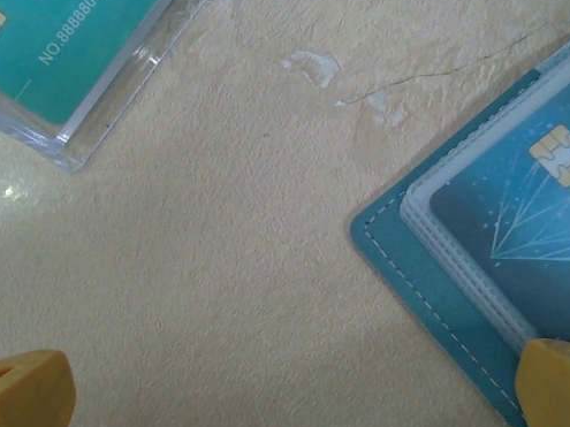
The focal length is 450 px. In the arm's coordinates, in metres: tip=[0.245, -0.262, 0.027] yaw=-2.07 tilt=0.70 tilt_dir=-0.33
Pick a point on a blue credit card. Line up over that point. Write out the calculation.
Blue credit card: pixel (551, 204)
Spot straight below the gripper: (297, 358)
Error right in the image ~ 0.055 m
Error up in the image ~ 0.033 m
Image right, in the arm's axes = (cos(yaw), sin(yaw)) = (cos(-2.07), sin(-2.07)) = (-0.479, -0.878)
Image up, in the arm's axes = (-sin(yaw), cos(yaw)) = (0.878, -0.479)
Move = error right * image right + error up * image up = 0.055 * (-0.479, -0.878) + 0.033 * (0.878, -0.479) = (0.003, -0.064) m
New position = tip + move = (0.245, -0.262) + (0.003, -0.064) = (0.248, -0.326) m
Length of the move = sqrt(0.003**2 + (-0.064)**2) = 0.064 m
Lined up before moving (within 0.02 m)? 0.064 >= 0.02, so no
